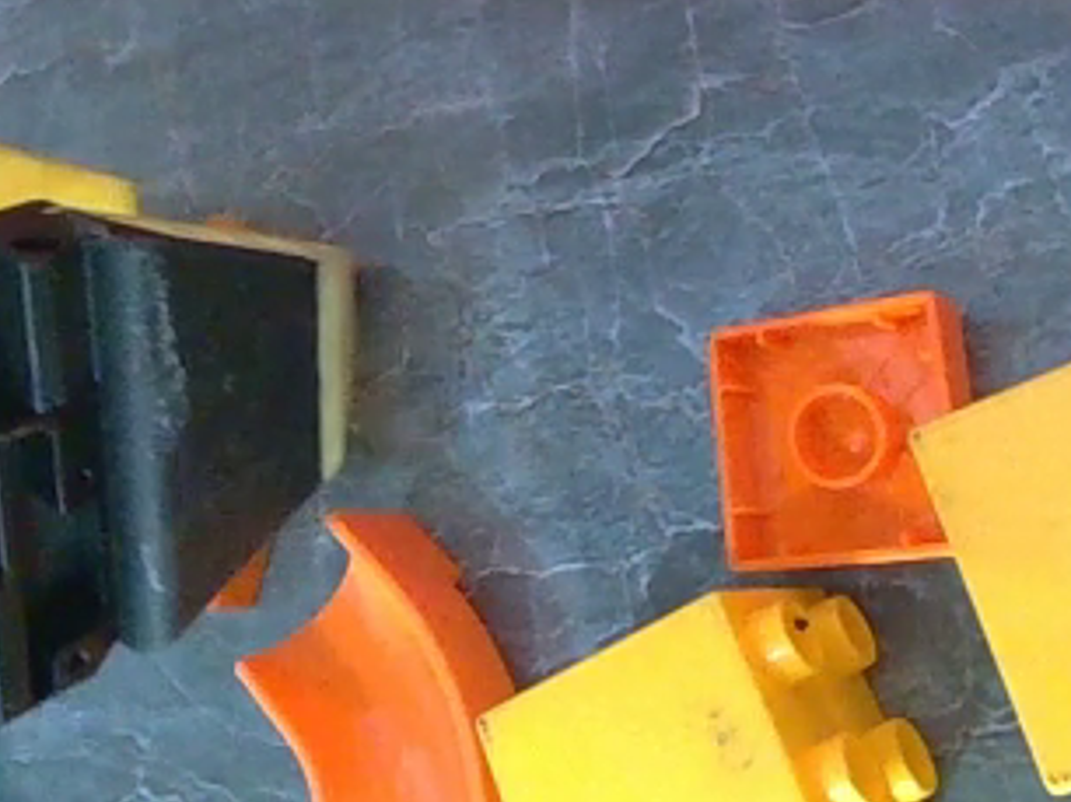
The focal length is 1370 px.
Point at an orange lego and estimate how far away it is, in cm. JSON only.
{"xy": [820, 397], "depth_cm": 17.4}
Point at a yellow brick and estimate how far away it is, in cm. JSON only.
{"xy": [712, 765], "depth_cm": 15.3}
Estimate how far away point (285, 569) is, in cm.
23.8
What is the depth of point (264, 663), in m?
0.21
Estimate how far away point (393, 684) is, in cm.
20.4
